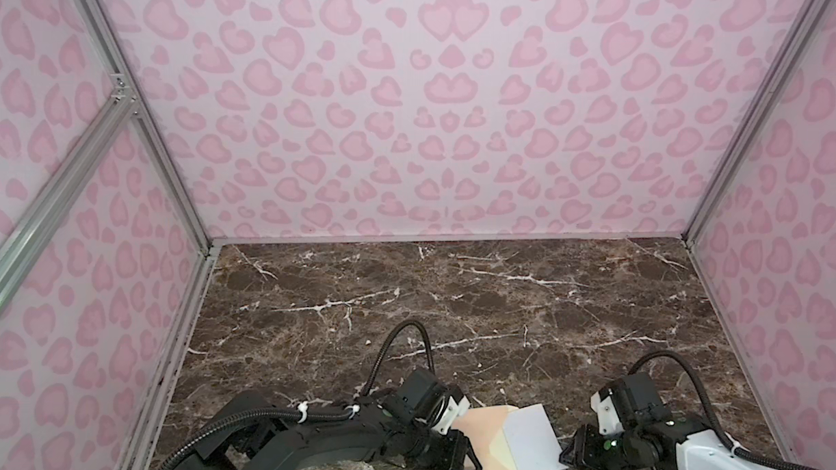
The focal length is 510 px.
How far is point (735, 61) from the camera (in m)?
0.943
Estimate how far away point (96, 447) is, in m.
0.885
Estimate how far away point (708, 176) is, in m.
1.138
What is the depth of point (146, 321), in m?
1.052
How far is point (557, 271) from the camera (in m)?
1.170
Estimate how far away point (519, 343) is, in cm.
104.6
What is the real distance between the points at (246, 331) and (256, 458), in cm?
63.6
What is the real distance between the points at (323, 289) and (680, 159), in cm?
82.8
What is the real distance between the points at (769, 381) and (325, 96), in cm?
104.1
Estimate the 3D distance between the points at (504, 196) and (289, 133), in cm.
49.1
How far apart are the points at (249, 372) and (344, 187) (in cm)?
45.1
